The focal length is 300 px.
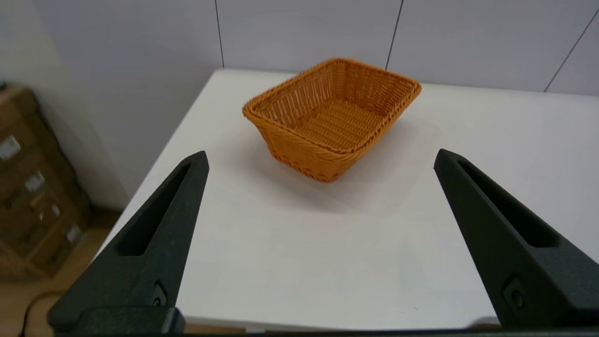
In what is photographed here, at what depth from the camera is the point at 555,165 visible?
1.719ft

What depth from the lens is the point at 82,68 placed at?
2.388 ft

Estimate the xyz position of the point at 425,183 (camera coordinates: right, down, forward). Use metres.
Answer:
(0.191, 0.018, 0.476)

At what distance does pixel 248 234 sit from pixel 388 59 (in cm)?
52.5

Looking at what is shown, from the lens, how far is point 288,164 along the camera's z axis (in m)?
0.474

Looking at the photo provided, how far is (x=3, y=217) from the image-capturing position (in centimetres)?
79.1

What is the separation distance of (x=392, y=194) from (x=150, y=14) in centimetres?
60.9

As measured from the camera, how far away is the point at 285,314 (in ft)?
1.031

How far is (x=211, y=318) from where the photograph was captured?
0.307 metres

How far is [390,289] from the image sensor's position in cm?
34.2

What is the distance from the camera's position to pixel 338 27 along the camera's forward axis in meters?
0.633

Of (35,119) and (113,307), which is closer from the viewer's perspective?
(113,307)

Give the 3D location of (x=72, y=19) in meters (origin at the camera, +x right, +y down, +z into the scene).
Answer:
(-0.500, -0.329, 0.645)

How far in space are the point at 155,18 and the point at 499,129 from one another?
748mm

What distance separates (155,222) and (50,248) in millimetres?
1166

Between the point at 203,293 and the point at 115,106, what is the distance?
0.688 m

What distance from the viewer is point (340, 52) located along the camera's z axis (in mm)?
677

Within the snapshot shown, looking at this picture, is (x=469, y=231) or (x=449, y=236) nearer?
(x=469, y=231)

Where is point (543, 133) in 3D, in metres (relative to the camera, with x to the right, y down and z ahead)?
(0.483, -0.079, 0.603)

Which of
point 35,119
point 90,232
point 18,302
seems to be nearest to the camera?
point 35,119

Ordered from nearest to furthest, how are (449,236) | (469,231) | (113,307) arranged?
(113,307)
(469,231)
(449,236)

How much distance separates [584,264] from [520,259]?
0.040 ft

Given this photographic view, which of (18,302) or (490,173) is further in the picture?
(18,302)
